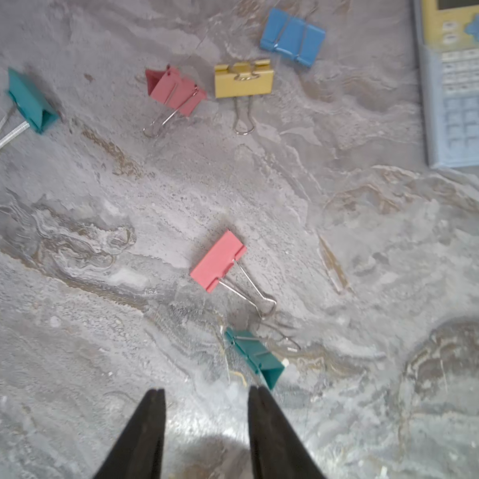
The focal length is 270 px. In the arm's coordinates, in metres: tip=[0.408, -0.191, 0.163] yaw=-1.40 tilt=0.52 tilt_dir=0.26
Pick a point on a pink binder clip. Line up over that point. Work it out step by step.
Pink binder clip: at (171, 88)
Where the gripper would land: (215, 312)
Error right in the picture ≈ -0.034 m
Error up in the picture ≈ 0.174 m
Picture right, in the arm's axes = (cos(yaw), sin(yaw)) = (cos(-1.40), sin(-1.40)) = (0.170, -0.985)
Picture up, in the arm's axes = (-sin(yaw), cos(yaw)) = (0.985, 0.170)
Move = error right × picture right + error up × picture up = -0.034 × (0.170, -0.985) + 0.174 × (0.985, 0.170) = (0.166, 0.063) m
Goal = tip + move = (0.408, -0.191) + (0.166, 0.063) = (0.574, -0.128) m
Distance to move = √(0.166² + 0.063²) = 0.178 m
Lined up to begin with (within 0.02 m)? 0.178 ≥ 0.02, so no
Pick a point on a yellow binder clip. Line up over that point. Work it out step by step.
Yellow binder clip: at (246, 78)
Where the gripper would land: (215, 312)
Error right in the picture ≈ 0.028 m
Error up in the picture ≈ 0.193 m
Picture right, in the arm's axes = (cos(yaw), sin(yaw)) = (cos(-1.40), sin(-1.40)) = (0.170, -0.985)
Picture up, in the arm's axes = (-sin(yaw), cos(yaw)) = (0.985, 0.170)
Move = error right × picture right + error up × picture up = 0.028 × (0.170, -0.985) + 0.193 × (0.985, 0.170) = (0.195, 0.005) m
Goal = tip + move = (0.408, -0.191) + (0.195, 0.005) = (0.603, -0.186) m
Distance to move = √(0.195² + 0.005²) = 0.195 m
Lined up to begin with (within 0.02 m)? 0.195 ≥ 0.02, so no
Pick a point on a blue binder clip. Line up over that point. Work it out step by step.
Blue binder clip: at (291, 37)
Where the gripper would land: (215, 312)
Error right in the picture ≈ 0.069 m
Error up in the picture ≈ 0.230 m
Picture right, in the arm's axes = (cos(yaw), sin(yaw)) = (cos(-1.40), sin(-1.40)) = (0.170, -0.985)
Picture up, in the arm's axes = (-sin(yaw), cos(yaw)) = (0.985, 0.170)
Move = error right × picture right + error up × picture up = 0.069 × (0.170, -0.985) + 0.230 × (0.985, 0.170) = (0.238, -0.029) m
Goal = tip + move = (0.408, -0.191) + (0.238, -0.029) = (0.646, -0.220) m
Distance to move = √(0.238² + (-0.029)²) = 0.240 m
Lined up to begin with (within 0.02 m)? 0.240 ≥ 0.02, so no
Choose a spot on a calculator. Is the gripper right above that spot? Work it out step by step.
Calculator: at (478, 77)
Where the gripper would land: (215, 312)
Error right in the picture ≈ 0.217 m
Error up in the picture ≈ 0.185 m
Picture right, in the arm's axes = (cos(yaw), sin(yaw)) = (cos(-1.40), sin(-1.40)) = (0.170, -0.985)
Picture up, in the arm's axes = (-sin(yaw), cos(yaw)) = (0.985, 0.170)
Move = error right × picture right + error up × picture up = 0.217 × (0.170, -0.985) + 0.185 × (0.985, 0.170) = (0.219, -0.182) m
Goal = tip + move = (0.408, -0.191) + (0.219, -0.182) = (0.627, -0.373) m
Distance to move = √(0.219² + (-0.182)²) = 0.285 m
Lined up (within 0.02 m)? 0.285 ≥ 0.02, so no
